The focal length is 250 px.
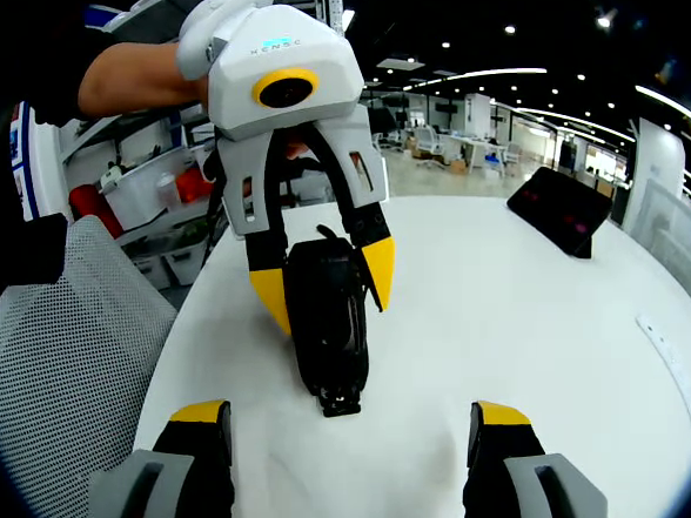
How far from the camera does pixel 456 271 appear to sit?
263 millimetres

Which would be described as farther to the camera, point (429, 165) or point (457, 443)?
point (429, 165)

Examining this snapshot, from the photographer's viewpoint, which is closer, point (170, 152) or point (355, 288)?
point (355, 288)

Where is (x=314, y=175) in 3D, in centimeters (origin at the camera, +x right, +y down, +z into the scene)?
(-12.0, -32.5, 92.4)

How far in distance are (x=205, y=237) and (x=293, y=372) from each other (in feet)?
4.334

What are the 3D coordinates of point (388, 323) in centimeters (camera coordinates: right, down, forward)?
(3.6, 5.5, 20.4)

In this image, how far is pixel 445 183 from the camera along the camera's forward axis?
10.413 feet

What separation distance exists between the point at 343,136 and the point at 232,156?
2.64 inches

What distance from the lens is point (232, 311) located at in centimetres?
22.9

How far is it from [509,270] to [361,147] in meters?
0.240

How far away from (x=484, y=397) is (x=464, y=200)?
45.9 cm

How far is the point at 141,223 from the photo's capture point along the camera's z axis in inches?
33.10

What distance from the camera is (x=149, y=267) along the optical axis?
1202mm

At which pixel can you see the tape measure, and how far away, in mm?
(328, 323), 128 mm

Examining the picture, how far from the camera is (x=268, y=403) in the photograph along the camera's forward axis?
14.4 centimetres

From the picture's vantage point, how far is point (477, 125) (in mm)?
4290

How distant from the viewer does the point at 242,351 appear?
185 mm

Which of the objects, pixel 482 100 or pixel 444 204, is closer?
pixel 444 204
